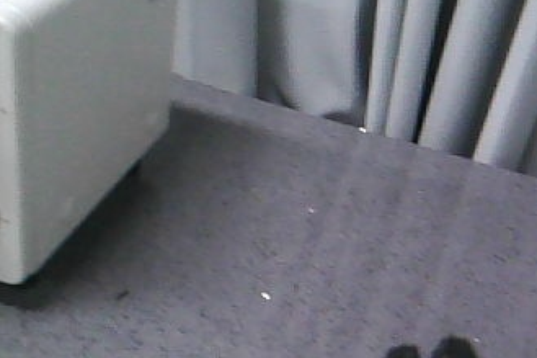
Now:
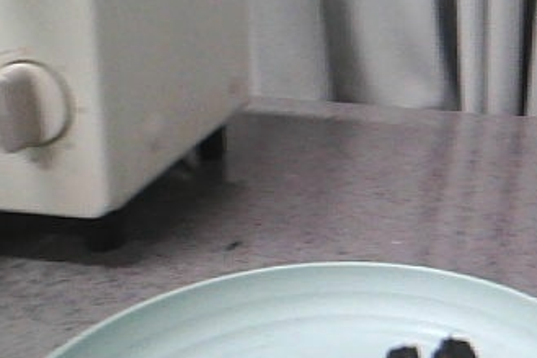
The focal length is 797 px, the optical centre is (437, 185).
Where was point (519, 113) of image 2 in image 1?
[413, 138]
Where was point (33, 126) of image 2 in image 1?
out of view
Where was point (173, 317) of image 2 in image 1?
out of view
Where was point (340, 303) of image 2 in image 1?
out of view
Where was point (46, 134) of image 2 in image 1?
out of view
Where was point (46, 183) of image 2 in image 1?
out of view
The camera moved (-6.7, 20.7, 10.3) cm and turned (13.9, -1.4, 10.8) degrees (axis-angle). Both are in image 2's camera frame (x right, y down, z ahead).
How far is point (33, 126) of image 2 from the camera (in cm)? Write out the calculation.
In image 1: out of view, so can't triangulate
Estimated depth ≈ 33.8 cm
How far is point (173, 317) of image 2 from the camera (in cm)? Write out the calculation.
In image 1: out of view, so can't triangulate
Estimated depth ≈ 29.6 cm
